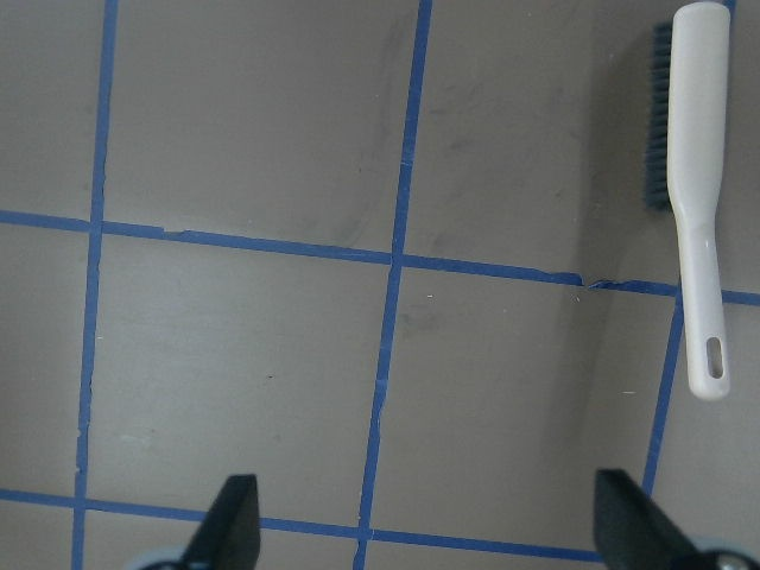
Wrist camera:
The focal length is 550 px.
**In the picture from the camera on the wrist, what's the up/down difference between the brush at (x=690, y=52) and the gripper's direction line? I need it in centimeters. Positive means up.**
20.0

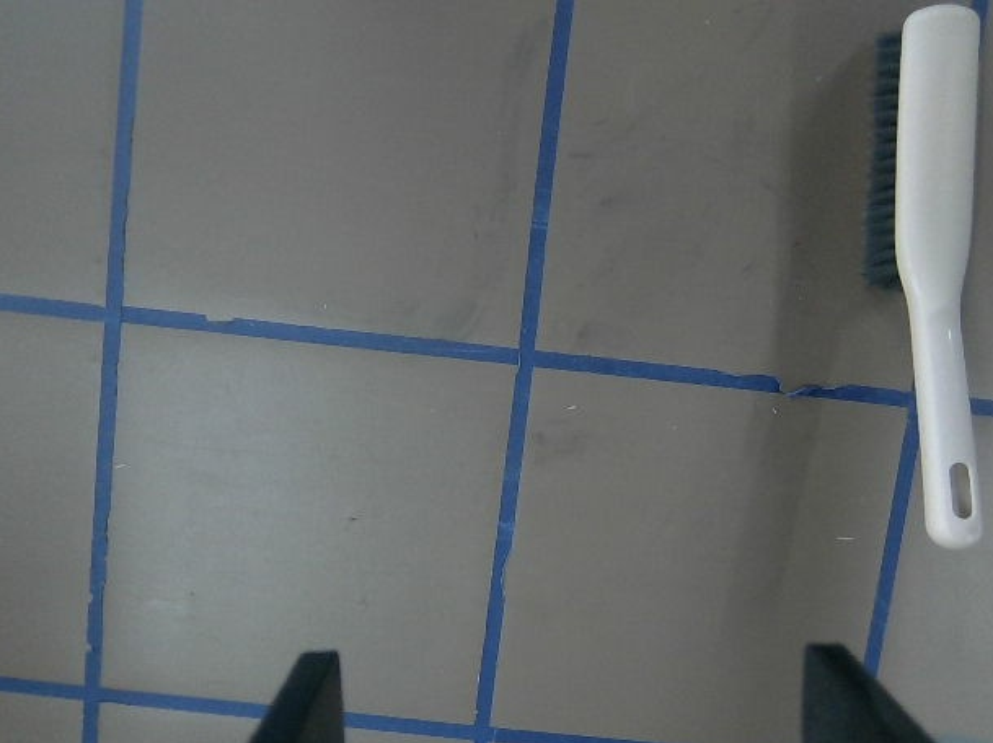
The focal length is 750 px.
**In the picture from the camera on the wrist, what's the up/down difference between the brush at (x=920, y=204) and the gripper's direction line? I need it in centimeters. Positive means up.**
13.4

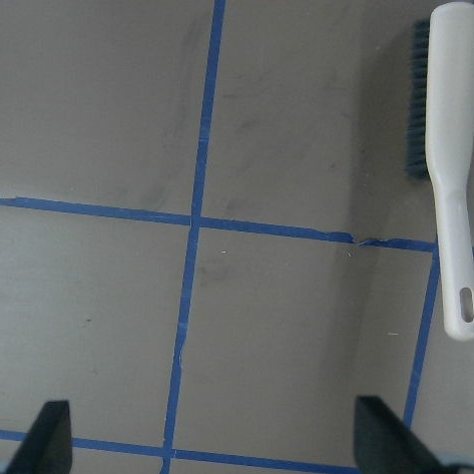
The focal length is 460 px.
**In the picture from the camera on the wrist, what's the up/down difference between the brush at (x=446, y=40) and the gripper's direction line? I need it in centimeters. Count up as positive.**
20.2

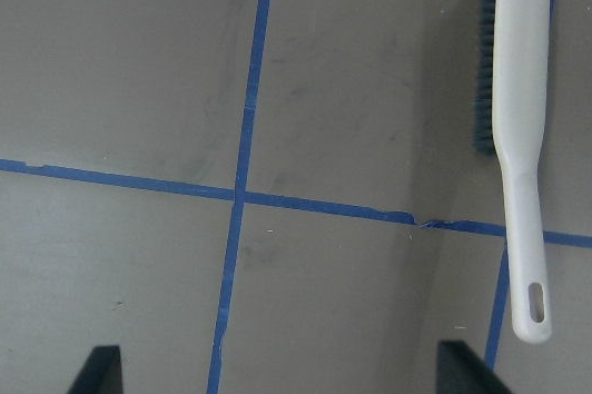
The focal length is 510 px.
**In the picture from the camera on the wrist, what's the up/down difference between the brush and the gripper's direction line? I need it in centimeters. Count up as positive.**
8.5

